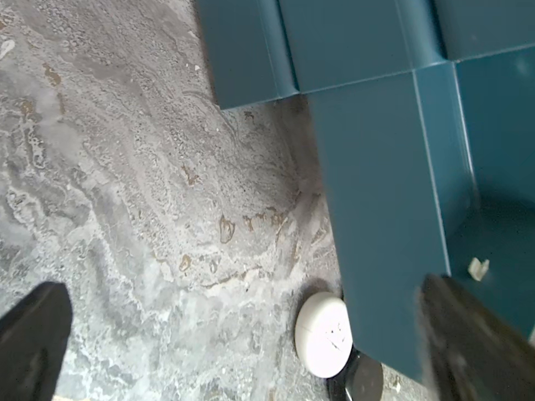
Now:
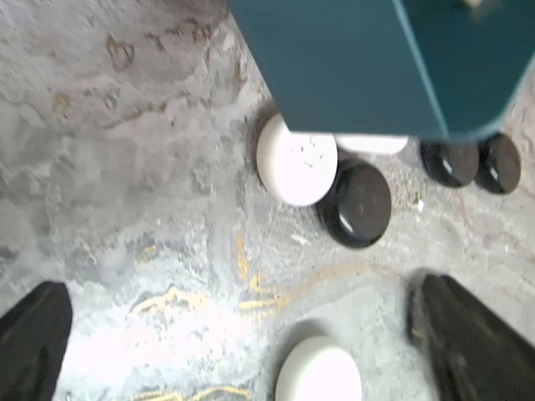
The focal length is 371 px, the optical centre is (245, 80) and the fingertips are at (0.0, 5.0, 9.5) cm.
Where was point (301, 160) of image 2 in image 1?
[330, 340]
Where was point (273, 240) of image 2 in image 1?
[293, 400]
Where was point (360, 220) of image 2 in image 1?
[360, 398]
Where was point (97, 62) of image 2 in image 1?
[212, 234]
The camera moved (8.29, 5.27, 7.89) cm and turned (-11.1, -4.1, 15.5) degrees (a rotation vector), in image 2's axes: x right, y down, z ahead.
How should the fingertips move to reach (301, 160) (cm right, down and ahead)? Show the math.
Match in image 1: (330, 340)
Lens distortion: small
Without the rotation = (330, 340) rotated by (11.1, 4.1, -15.5) degrees = (401, 218)
Disparity in x = 401 - 301 = 100 px
Pixels from centre = 401 - 245 = 156 px
Depth = (focal length * move right - pixels from centre * move ahead) / disparity = (371 * 8.29 - 156 * 7.89) / 100 = (3075.59 - 1230.84) / 100 = 1844.75 / 100 = 18.4 cm
Right of the camera ~ 2.8 cm
Down from the camera ~ 3.7 cm
From the fingertips = (right, down, depth) - fingertips = (2.8, 3.7, 18.4) - (0.0, 5.0, 9.5) = (2.8, -1.3, 8.9) cm
Between the fingers? no
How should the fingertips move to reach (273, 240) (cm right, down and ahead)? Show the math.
Match in image 1: (293, 400)
Lens distortion: small
Without the rotation = (293, 400) rotated by (11.1, 4.1, -15.5) degrees = (378, 273)
Disparity in x = 378 - 273 = 105 px
Pixels from centre = 378 - 245 = 133 px
Depth = (focal length * move right - pixels from centre * move ahead) / disparity = (371 * 8.29 - 133 * 7.89) / 105 = (3075.59 - 1049.37) / 105 = 2026.22 / 105 = 19.3 cm
Right of the camera ~ 1.5 cm
Down from the camera ~ 7.7 cm
From the fingertips = (right, down, depth) - fingertips = (1.5, 7.7, 19.3) - (0.0, 5.0, 9.5) = (1.5, 2.7, 9.8) cm
Between the fingers? no
